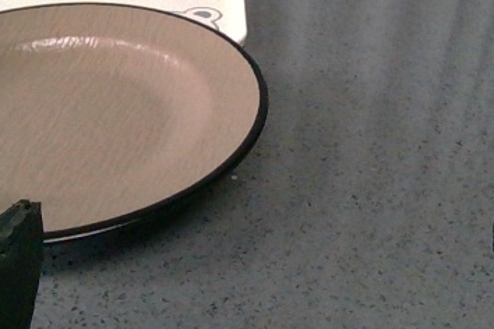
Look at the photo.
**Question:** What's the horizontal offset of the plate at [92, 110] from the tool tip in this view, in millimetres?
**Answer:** left by 76 millimetres

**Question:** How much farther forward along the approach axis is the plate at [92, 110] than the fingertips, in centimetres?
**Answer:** 19.5 centimetres

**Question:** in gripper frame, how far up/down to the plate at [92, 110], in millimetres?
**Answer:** down by 99 millimetres

